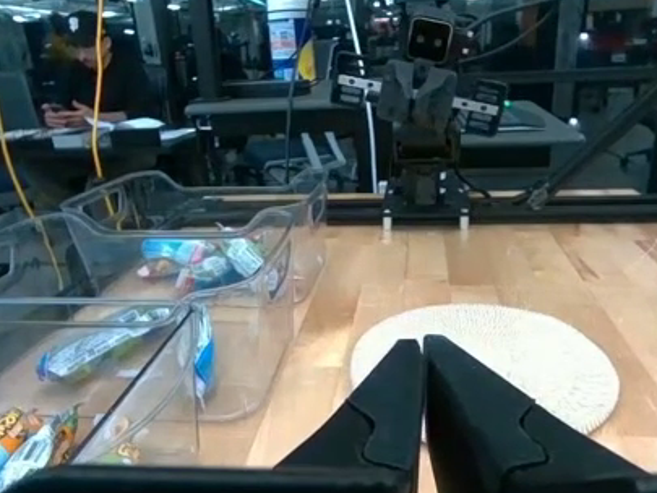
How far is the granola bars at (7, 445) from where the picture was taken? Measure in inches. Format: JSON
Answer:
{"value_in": 12}
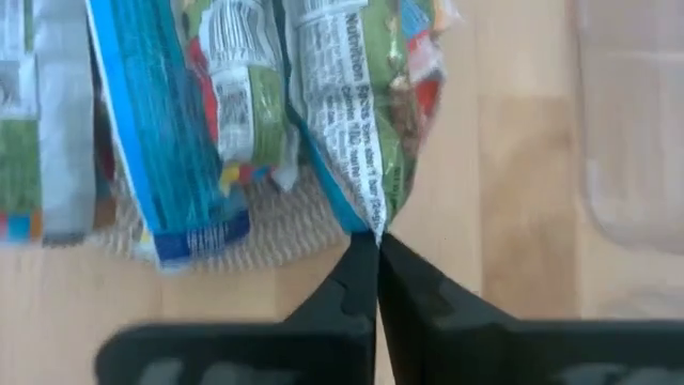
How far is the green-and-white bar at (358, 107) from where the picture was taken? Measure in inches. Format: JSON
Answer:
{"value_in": 4}
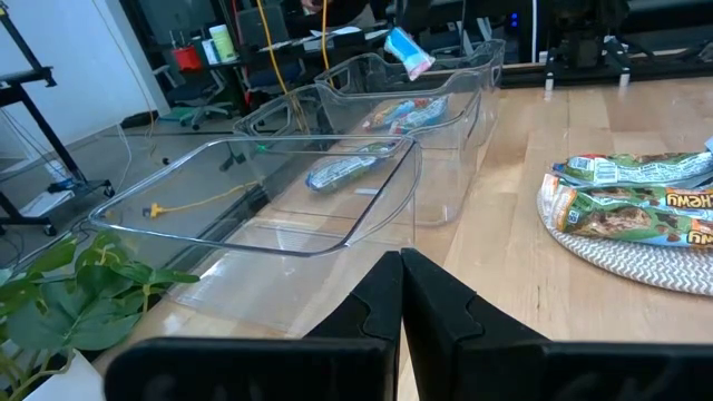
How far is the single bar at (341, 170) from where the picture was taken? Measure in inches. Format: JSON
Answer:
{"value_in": 18}
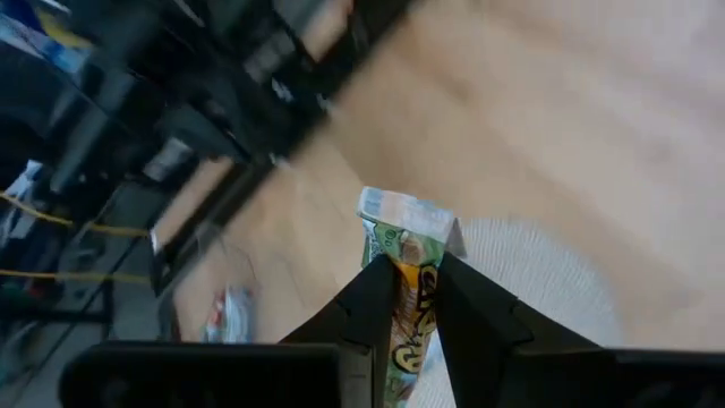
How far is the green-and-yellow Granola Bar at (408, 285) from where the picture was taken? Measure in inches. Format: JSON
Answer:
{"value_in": 4}
